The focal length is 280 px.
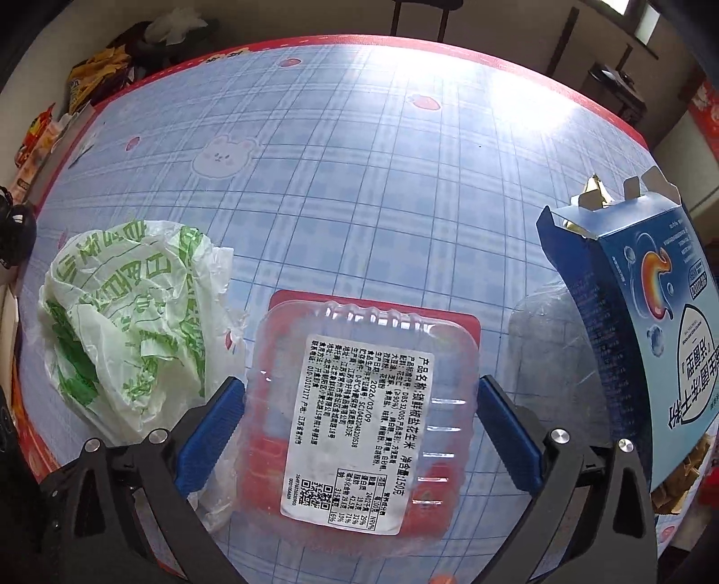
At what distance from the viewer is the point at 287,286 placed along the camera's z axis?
0.541 feet

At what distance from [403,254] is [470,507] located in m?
0.167

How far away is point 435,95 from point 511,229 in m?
0.159

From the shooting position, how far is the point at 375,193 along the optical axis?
179 millimetres

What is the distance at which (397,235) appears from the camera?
17.1 cm

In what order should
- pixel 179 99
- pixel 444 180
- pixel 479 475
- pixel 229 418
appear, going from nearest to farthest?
pixel 229 418 → pixel 479 475 → pixel 444 180 → pixel 179 99

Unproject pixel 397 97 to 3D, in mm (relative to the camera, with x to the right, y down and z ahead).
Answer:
(37, -190, 209)

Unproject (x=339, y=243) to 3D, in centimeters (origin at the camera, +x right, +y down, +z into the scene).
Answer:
(-1.2, -3.5, 17.1)

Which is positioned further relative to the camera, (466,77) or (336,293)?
(466,77)

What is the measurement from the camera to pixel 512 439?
7.5 cm

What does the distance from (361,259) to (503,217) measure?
10.6 centimetres

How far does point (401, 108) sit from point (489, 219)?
13.1 centimetres

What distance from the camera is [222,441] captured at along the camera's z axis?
0.283 feet

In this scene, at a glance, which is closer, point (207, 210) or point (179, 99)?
point (207, 210)

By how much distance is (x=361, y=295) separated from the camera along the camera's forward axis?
162 mm

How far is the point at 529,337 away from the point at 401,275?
0.299ft

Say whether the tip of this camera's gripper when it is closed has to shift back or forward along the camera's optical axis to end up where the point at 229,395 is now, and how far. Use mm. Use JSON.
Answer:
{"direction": "back", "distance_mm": 34}

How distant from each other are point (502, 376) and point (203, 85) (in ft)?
1.498

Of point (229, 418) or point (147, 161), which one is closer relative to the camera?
point (229, 418)

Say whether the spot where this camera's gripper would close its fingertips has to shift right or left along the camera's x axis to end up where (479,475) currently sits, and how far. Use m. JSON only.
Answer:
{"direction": "right", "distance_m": 0.072}

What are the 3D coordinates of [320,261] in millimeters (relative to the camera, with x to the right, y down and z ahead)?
(-23, -23, 169)

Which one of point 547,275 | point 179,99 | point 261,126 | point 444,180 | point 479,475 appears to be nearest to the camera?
point 479,475

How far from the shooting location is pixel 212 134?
21.0 cm

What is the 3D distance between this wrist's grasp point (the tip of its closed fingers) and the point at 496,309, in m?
0.093

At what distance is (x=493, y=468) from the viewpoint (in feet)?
0.428

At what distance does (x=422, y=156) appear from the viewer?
0.614 ft

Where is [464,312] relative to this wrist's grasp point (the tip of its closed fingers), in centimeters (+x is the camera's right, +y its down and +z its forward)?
(6.2, -2.9, 2.7)
